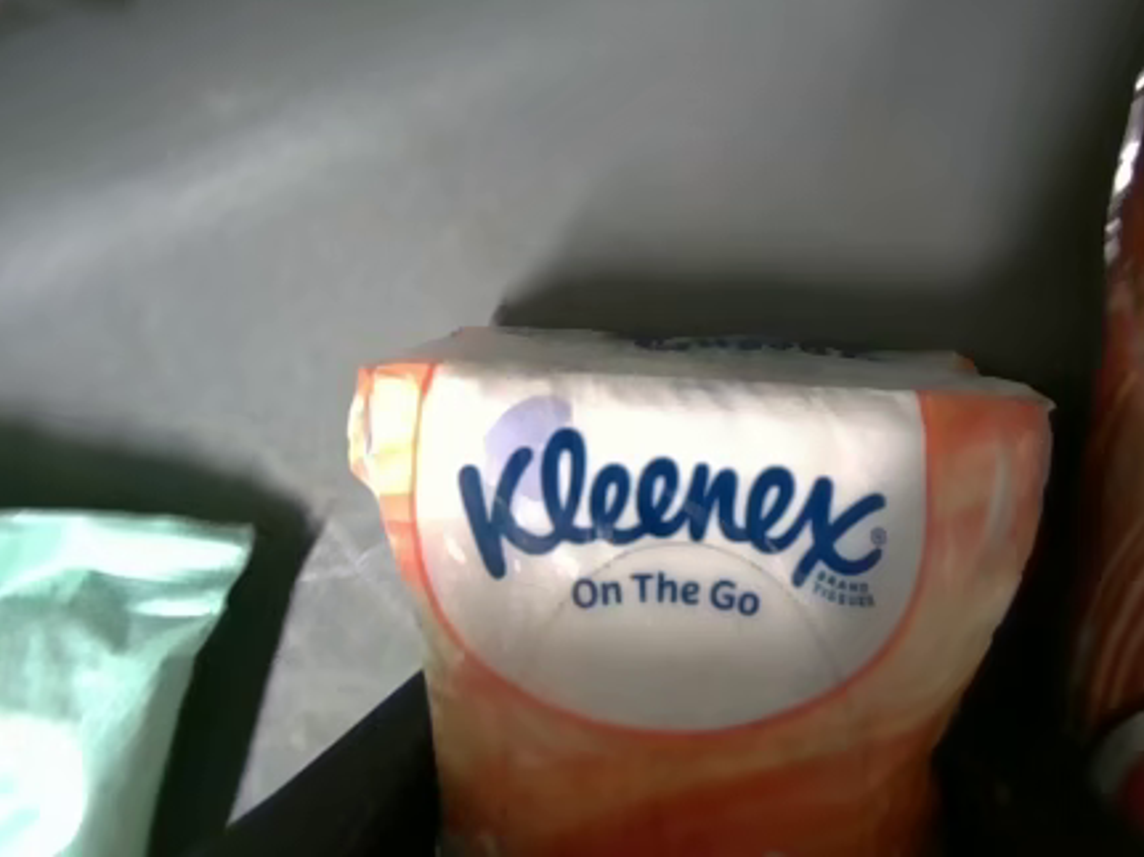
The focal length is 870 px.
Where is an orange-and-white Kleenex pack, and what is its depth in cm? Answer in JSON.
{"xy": [710, 521], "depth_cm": 6.4}
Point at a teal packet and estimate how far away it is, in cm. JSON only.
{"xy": [19, 619], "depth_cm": 8.6}
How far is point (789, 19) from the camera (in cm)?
8.3
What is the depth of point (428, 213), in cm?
9.0
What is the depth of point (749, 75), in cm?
8.5
